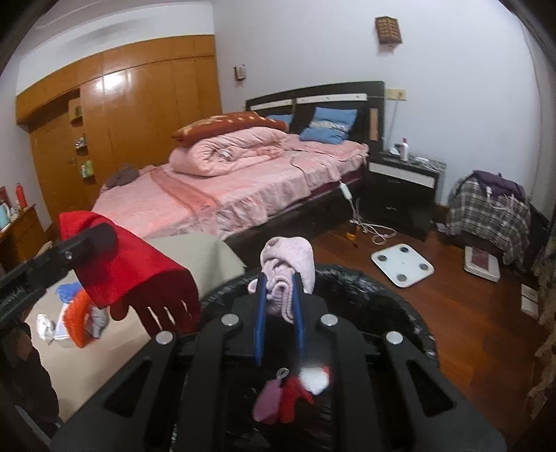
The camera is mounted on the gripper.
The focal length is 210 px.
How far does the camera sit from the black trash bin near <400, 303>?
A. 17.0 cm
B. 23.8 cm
B.
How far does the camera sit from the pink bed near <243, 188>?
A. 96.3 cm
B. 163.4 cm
A.
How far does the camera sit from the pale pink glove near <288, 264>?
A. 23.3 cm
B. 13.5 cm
B.
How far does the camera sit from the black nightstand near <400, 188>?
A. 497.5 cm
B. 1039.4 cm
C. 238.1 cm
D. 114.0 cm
D.
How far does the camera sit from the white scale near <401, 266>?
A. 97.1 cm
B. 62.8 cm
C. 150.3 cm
A.
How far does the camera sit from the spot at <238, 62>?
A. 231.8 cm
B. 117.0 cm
A.
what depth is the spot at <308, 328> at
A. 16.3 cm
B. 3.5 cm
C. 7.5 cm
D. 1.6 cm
C.
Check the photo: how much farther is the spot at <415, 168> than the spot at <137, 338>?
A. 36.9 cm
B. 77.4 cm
B.
